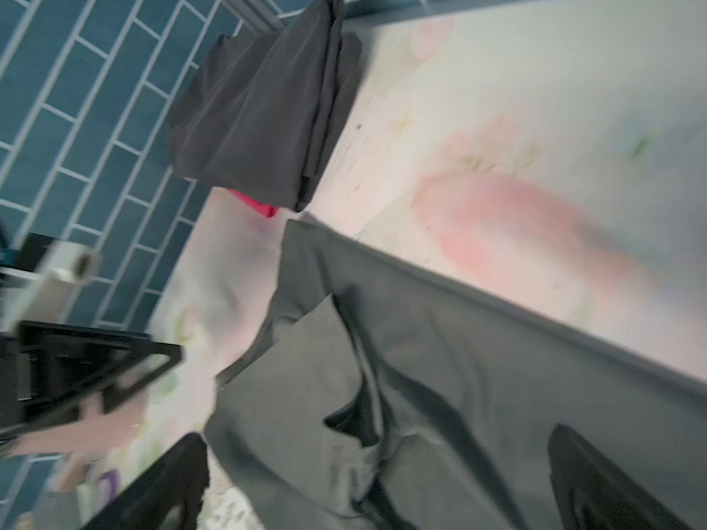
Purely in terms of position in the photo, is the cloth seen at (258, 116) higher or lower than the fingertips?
higher
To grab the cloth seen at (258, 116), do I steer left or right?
left
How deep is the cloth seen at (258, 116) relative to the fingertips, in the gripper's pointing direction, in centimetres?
36.2 centimetres
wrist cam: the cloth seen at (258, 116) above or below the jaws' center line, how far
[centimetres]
up: 2.9 centimetres
